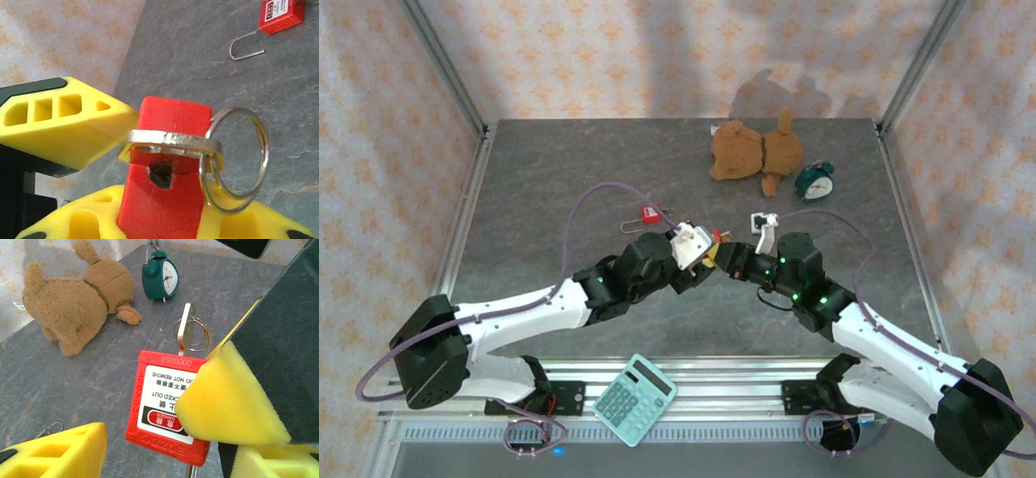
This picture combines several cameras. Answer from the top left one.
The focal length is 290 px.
Up or down in the image to point at the red padlock near (172, 174)?
=> Up
To aim at the silver key near (175, 141), where should the TCP go, across and up or down? A rough figure will do.
=> Right: 0.00 m and up: 0.04 m
